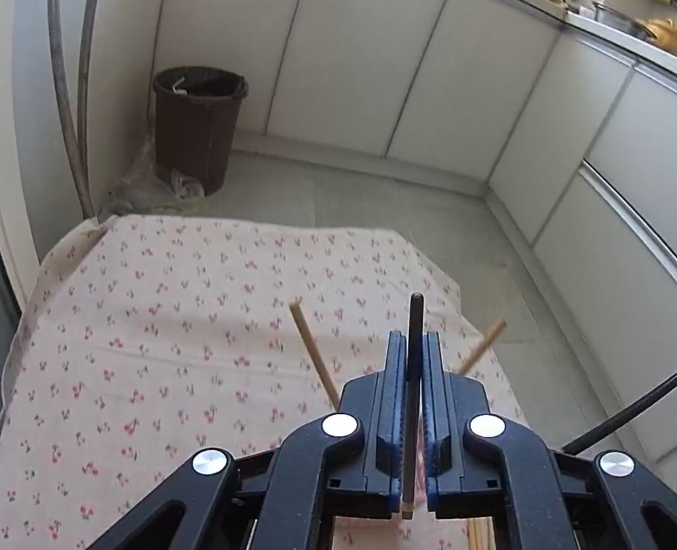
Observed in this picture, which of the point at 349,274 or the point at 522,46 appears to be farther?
the point at 522,46

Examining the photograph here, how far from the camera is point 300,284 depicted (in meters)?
0.56

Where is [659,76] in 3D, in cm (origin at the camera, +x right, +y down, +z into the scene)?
(72.1, -45.7, 65.7)

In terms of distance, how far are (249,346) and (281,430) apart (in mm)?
109

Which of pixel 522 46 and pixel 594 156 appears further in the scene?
pixel 522 46

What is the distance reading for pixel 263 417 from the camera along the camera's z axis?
0.41m

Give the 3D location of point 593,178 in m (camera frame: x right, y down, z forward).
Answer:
(0.643, -0.242, 0.889)

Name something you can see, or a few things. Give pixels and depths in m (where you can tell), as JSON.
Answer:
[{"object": "brown waste bin", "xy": [197, 127], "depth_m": 0.917}, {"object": "floral cloth", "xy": [161, 329], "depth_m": 0.454}, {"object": "dark chopstick", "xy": [415, 322]}]

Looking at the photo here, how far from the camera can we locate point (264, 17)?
98.3 cm

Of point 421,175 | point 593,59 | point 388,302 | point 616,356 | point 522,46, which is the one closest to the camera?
point 388,302

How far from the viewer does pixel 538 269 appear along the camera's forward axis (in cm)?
114.6

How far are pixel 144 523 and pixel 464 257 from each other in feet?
3.95

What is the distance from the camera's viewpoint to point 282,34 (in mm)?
1023

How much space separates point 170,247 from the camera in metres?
0.55

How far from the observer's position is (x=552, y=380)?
88.3cm

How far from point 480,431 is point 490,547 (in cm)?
37.9

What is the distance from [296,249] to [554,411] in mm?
675

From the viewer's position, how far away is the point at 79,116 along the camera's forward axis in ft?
1.83
